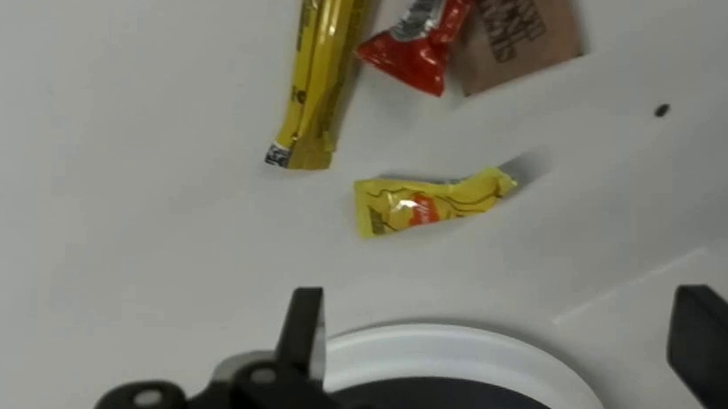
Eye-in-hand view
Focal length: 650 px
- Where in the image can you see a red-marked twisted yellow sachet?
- (x=428, y=202)
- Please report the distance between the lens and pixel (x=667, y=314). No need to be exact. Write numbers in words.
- three hundred forty-seven millimetres
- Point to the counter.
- (x=77, y=169)
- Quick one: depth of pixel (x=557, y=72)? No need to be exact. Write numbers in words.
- two hundred seventy millimetres
